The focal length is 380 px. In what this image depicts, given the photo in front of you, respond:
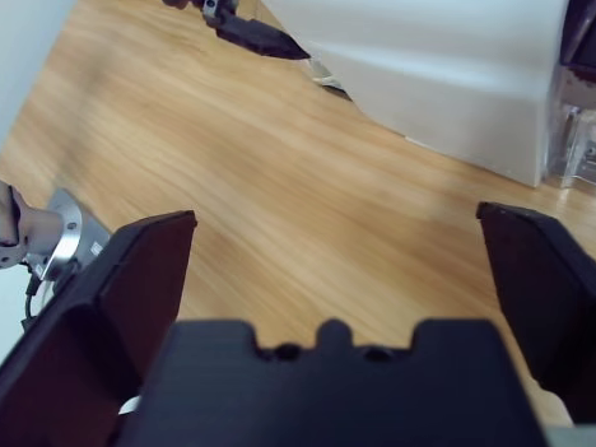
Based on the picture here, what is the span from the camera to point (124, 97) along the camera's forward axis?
2.054 feet

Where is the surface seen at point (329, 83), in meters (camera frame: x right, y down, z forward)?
(0.034, -0.151, 0.410)

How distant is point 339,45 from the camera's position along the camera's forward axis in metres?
0.24

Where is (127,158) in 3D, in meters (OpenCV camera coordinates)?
(-0.249, -0.095, 0.585)

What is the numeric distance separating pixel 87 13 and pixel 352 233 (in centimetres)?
71.8

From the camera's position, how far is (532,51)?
0.497 ft

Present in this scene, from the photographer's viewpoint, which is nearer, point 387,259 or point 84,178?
point 387,259

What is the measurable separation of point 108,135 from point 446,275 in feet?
1.82

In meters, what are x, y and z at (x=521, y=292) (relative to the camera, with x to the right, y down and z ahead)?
(0.057, 0.018, 0.092)

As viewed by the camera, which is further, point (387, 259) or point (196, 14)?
point (196, 14)

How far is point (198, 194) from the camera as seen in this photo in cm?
49.2

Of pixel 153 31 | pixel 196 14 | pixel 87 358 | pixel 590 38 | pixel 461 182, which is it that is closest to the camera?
pixel 87 358

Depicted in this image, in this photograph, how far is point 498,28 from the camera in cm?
15.2

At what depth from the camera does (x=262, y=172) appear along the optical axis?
1.456 ft

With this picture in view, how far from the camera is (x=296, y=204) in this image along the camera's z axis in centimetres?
41.0

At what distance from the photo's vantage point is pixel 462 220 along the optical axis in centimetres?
31.3

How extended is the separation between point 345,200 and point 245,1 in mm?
333

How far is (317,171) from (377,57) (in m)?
0.18

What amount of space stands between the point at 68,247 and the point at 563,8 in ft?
2.04

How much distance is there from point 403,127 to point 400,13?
16.0cm

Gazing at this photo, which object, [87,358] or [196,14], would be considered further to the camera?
[196,14]

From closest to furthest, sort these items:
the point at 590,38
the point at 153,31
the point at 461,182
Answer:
the point at 590,38 < the point at 461,182 < the point at 153,31

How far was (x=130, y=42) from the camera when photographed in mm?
651
